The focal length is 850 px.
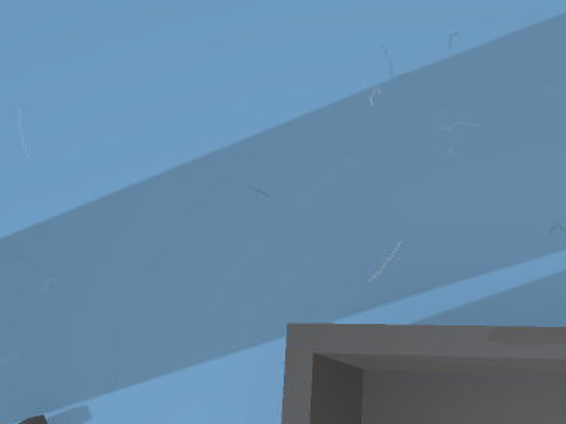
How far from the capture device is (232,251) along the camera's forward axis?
0.249 m

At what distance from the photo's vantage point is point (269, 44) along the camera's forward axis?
0.862 feet

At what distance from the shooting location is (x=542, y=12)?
0.236m

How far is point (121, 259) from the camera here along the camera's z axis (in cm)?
26.1

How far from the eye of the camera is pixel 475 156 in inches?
9.13

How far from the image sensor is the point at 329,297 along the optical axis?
23.6cm

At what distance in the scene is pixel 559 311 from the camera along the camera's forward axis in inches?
8.44
